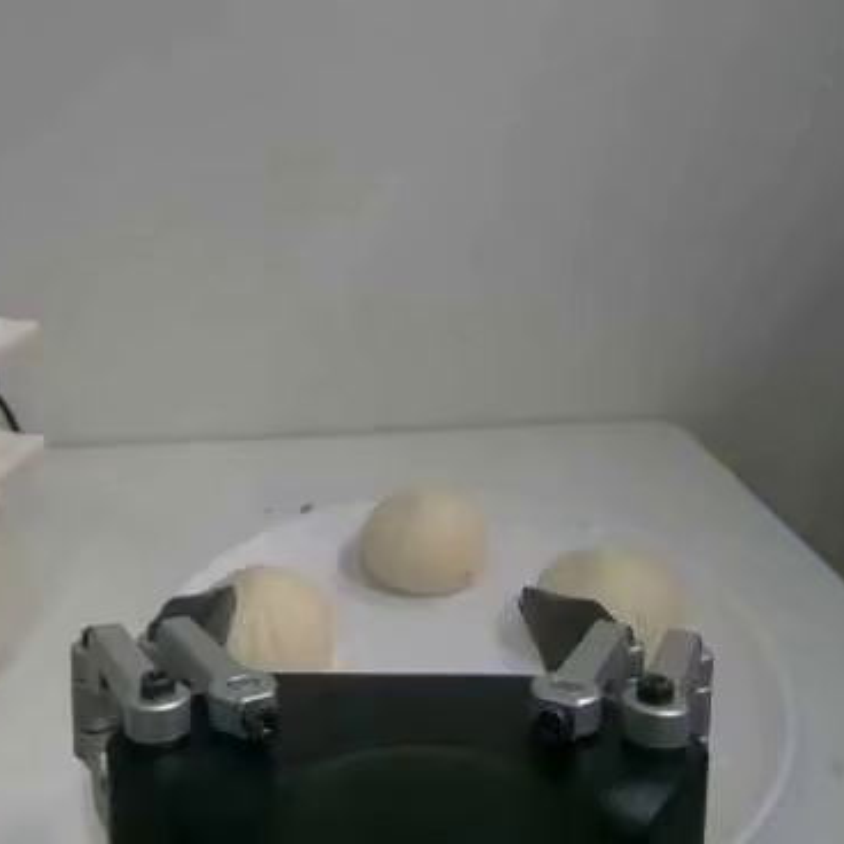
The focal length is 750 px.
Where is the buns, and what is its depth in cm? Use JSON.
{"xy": [423, 540], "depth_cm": 45.7}
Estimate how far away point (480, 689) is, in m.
0.16
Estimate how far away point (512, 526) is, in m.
0.55
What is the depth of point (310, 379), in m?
0.71
